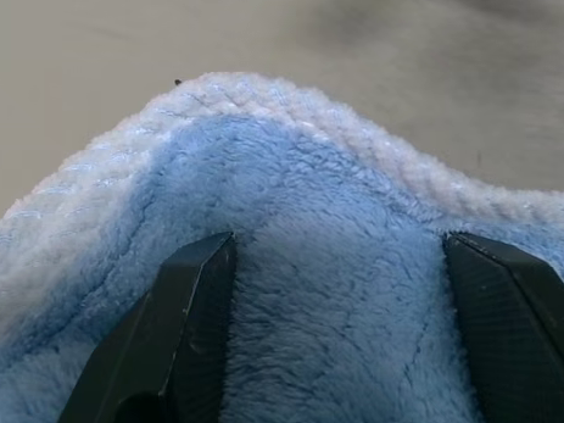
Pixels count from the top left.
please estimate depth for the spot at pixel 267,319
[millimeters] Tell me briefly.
Seen from the camera, the spot at pixel 267,319 lies at a depth of 95 mm.
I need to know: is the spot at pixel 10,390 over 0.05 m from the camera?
yes
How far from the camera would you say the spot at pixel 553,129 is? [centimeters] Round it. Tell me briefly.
Seen from the camera, the spot at pixel 553,129 lies at a depth of 16 cm.
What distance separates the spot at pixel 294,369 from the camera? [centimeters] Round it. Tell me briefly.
The spot at pixel 294,369 is at a depth of 9 cm.
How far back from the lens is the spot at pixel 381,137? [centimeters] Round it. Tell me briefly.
The camera sees the spot at pixel 381,137 at a depth of 11 cm.
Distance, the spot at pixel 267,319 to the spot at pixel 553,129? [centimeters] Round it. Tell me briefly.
Straight-line distance, the spot at pixel 267,319 to the spot at pixel 553,129: 12 cm.
